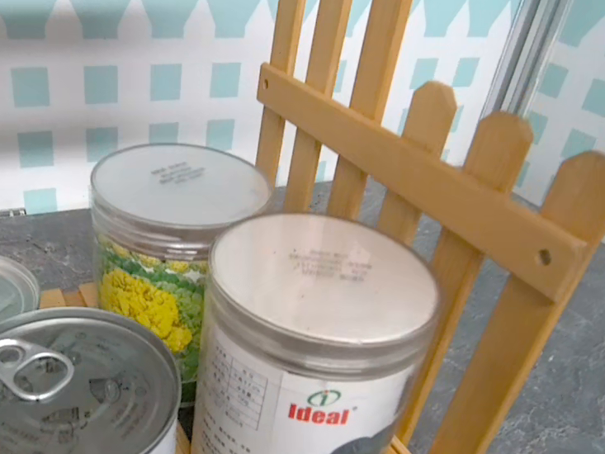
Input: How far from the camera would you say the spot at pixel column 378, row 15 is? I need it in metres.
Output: 0.273 m, roughly.
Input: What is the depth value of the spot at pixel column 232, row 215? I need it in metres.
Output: Maybe 0.239 m.
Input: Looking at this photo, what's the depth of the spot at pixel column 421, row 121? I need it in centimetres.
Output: About 25.8 cm.
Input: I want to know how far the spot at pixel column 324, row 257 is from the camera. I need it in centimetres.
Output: Roughly 21.6 cm from the viewpoint.
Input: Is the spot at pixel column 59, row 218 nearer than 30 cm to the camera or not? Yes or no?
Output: no
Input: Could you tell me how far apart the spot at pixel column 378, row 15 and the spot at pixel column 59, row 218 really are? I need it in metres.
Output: My estimate is 0.302 m.
